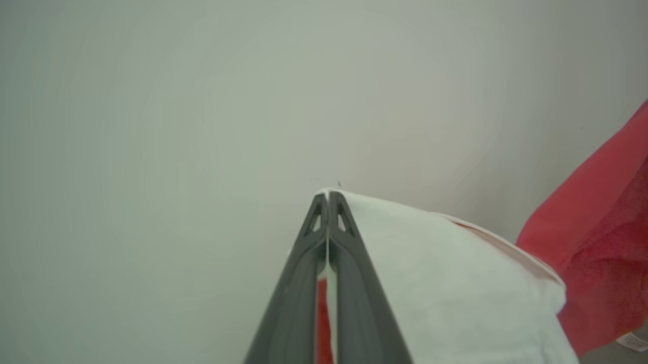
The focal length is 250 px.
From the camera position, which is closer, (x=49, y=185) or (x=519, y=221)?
(x=49, y=185)

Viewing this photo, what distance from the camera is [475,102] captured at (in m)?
0.367

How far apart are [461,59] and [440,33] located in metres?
0.051

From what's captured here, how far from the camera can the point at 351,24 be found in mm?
302

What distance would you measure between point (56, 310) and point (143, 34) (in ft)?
0.996

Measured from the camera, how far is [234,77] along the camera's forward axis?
0.877 feet

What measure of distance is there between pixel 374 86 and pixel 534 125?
0.344 metres

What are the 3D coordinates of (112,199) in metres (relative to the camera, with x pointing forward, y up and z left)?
(0.243, -0.024, 0.213)

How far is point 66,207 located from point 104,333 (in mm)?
147

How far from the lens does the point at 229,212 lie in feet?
0.922

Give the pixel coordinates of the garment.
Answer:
(456,282)

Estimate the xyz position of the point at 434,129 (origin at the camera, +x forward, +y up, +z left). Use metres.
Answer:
(0.351, 0.067, -0.162)

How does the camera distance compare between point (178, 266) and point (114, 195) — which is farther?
point (178, 266)

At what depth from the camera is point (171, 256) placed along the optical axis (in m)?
0.268

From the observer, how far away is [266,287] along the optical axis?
0.309m

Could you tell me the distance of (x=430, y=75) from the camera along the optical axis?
1.108ft

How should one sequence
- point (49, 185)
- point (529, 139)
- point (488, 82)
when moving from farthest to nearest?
point (529, 139) → point (488, 82) → point (49, 185)

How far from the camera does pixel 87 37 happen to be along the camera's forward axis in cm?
23.9
